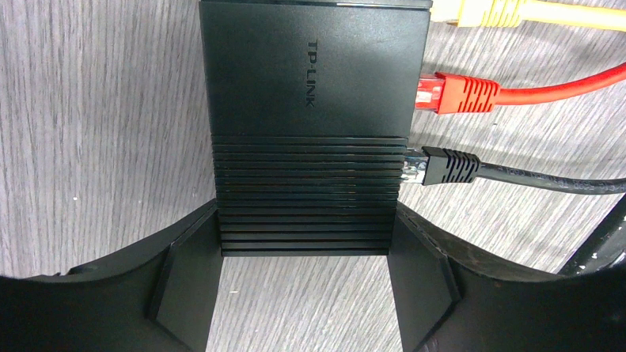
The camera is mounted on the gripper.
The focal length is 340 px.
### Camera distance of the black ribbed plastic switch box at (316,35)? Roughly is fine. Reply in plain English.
10 centimeters or so.

